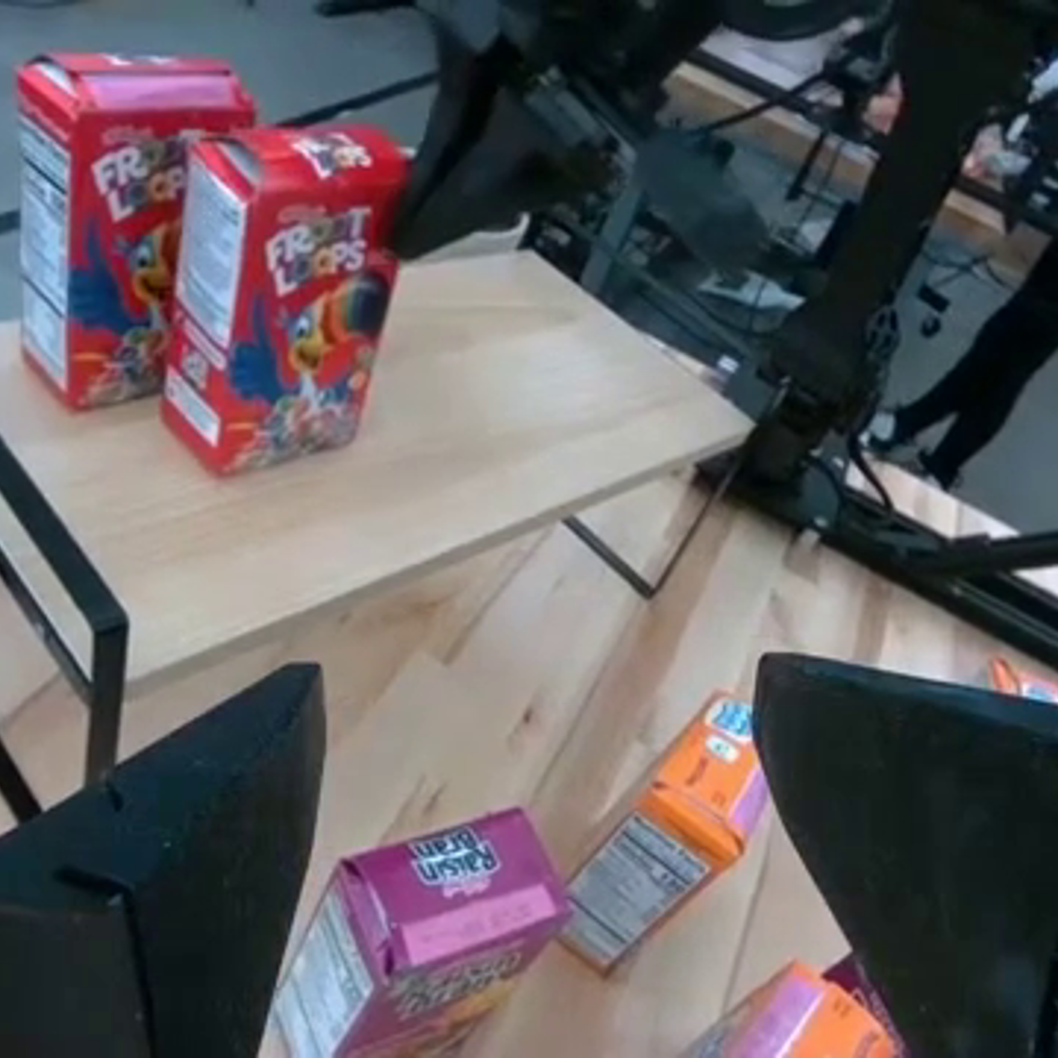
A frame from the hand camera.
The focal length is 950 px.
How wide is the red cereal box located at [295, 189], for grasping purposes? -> Looks like 7.9 centimetres.
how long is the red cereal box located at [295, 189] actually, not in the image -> 13.0 centimetres.
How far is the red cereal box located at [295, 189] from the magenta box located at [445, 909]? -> ~24.1 centimetres
